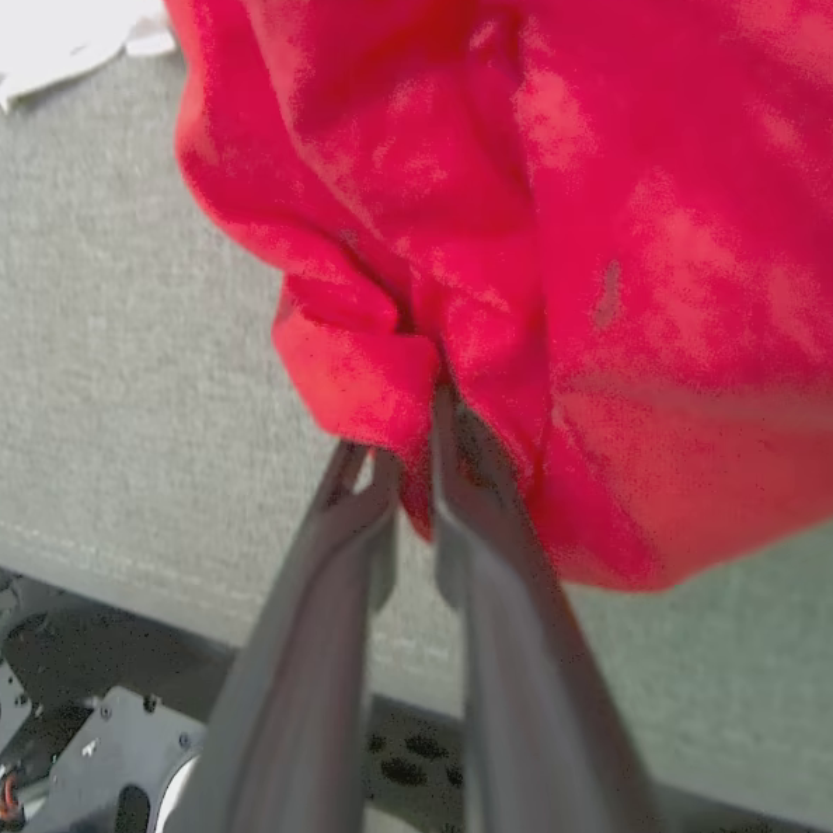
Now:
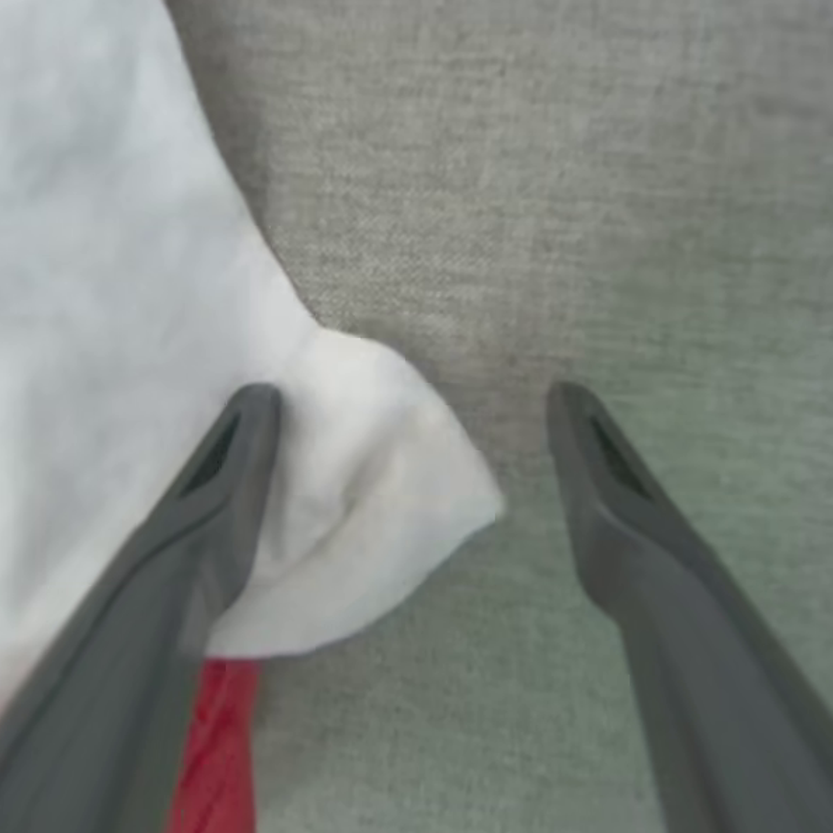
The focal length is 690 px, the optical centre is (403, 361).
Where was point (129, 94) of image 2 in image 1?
out of view
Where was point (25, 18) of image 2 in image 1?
out of view
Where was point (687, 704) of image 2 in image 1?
on the gripper
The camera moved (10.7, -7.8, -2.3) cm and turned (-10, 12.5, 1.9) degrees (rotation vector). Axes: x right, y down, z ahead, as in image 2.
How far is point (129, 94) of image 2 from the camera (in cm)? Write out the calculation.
In image 1: out of view, so can't triangulate
Depth ≈ 11.0 cm
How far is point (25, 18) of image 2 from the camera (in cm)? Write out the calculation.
In image 1: out of view, so can't triangulate
Depth ≈ 10.7 cm
